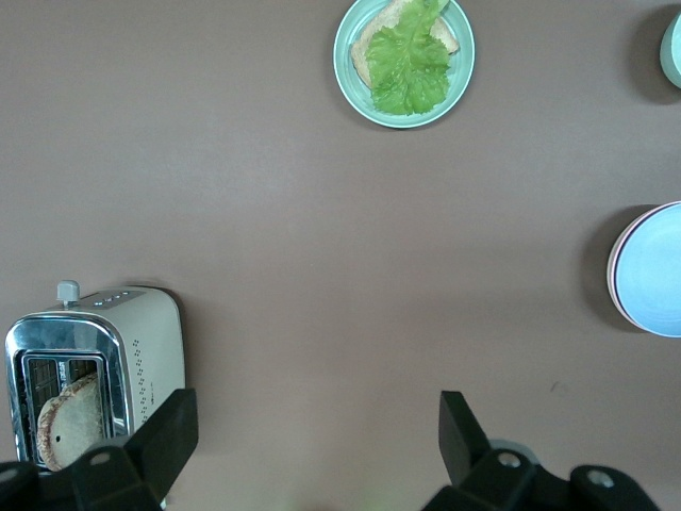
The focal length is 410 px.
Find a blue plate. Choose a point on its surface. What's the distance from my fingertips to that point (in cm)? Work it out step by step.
Where the fingertips would meet: pixel (317, 416), depth ≈ 16.4 cm
Blue plate: pixel (646, 274), depth ≈ 59.2 cm
Ahead = object depth − fingertip depth = 59.2 − 16.4 = 42.8 cm
Right of the fingertips ≈ 44.8 cm
Down from the fingertips ≈ -4.2 cm
Total distance = √(ahead² + right² + down²) = √(42.8² + 44.8² + (-4.2)²) = 62.1 cm
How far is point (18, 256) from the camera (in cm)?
65.3
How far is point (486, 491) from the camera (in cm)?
9.5
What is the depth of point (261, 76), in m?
0.597
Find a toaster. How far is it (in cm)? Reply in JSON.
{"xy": [119, 334], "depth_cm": 49.3}
